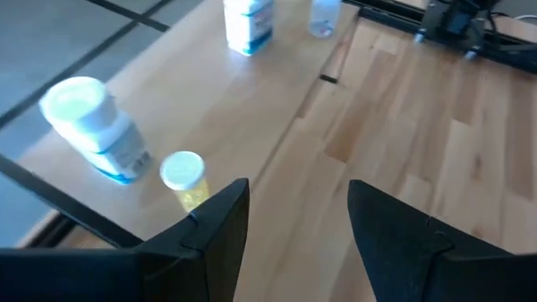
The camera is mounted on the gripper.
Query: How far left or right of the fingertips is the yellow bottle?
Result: 70 mm to the left.
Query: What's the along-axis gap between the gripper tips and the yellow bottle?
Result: 69 mm.
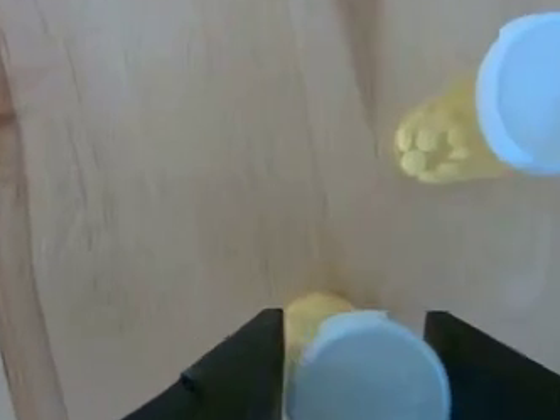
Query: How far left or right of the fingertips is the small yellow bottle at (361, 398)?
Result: 3 mm to the left.
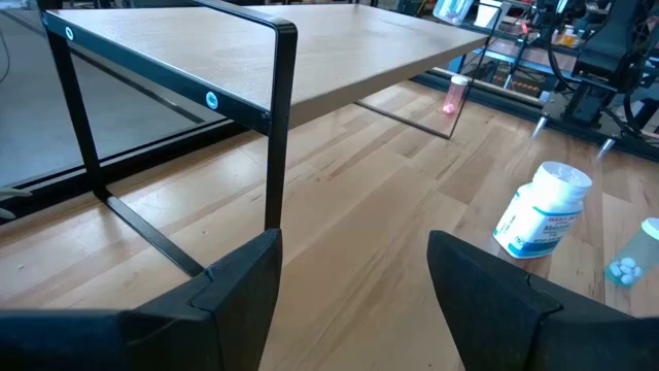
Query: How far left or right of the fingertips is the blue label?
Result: 163 mm to the right.
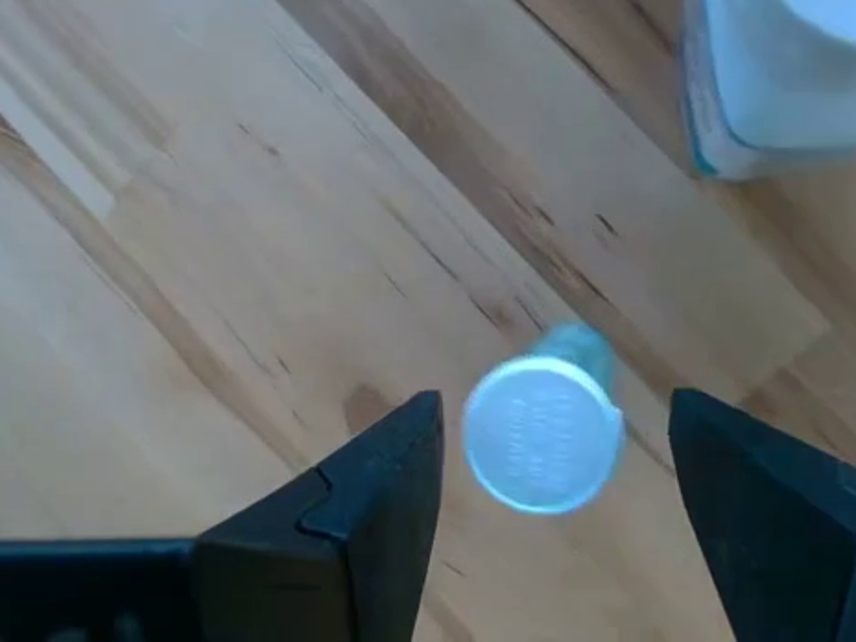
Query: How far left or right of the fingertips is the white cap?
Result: 5 mm to the left.
